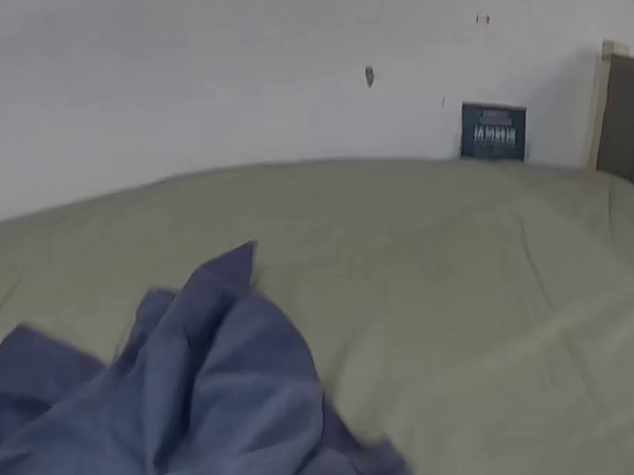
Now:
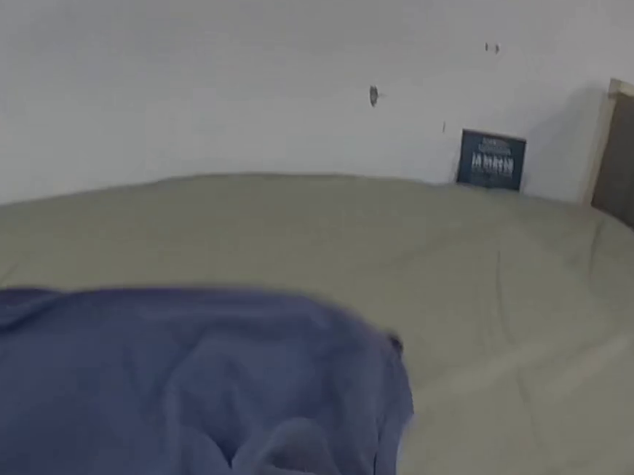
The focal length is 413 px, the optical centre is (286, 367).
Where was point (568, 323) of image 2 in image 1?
[600, 286]
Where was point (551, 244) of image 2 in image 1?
[567, 209]
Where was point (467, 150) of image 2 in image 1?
[469, 124]
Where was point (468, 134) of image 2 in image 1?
[467, 108]
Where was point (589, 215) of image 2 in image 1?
[597, 178]
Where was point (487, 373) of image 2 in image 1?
[532, 342]
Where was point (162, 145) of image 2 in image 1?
[157, 146]
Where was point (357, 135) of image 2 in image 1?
[355, 118]
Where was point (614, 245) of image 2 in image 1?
[627, 206]
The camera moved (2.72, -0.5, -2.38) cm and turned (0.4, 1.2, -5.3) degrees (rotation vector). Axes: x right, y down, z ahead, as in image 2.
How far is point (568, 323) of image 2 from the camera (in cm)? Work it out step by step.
Same point in image 1: (600, 286)
Lens distortion: too large to triangulate
Depth ≈ 40.5 cm
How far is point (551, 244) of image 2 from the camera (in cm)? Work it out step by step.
Same point in image 1: (567, 209)
Lens distortion: too large to triangulate
Depth ≈ 56.2 cm
